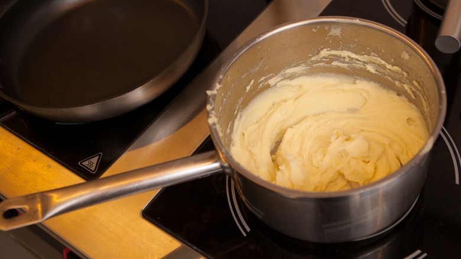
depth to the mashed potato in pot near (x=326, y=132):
62 centimetres
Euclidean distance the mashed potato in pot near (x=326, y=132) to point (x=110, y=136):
20 centimetres
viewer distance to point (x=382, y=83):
64 centimetres
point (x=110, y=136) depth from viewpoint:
67 centimetres
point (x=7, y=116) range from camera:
71 centimetres
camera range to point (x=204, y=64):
71 centimetres
